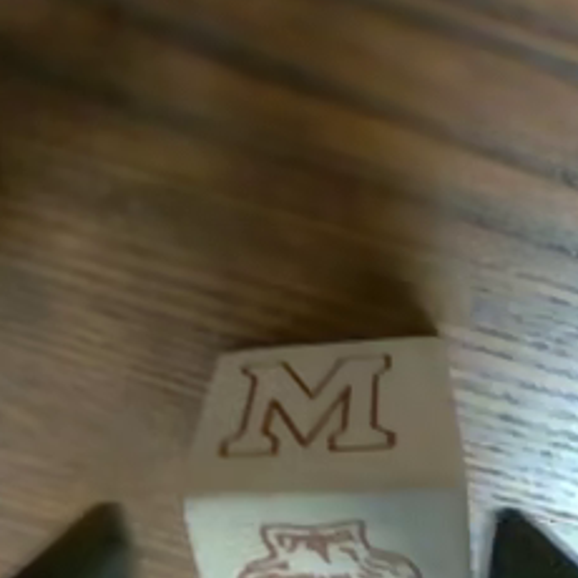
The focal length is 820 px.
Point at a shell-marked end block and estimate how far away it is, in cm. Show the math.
Pixel: (327, 518)
Edges: (187, 519), (465, 501)
Size in the image = sqrt((465 - 187)^2 + (519 - 501)^2) = 279 px
Real size ≈ 2.9 cm
Depth = focal length * real size / size in the image = 820 * 2.9 / 279 = 8.5 cm
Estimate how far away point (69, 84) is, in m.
0.10
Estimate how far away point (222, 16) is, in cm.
9.6
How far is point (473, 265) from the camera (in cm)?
10.7
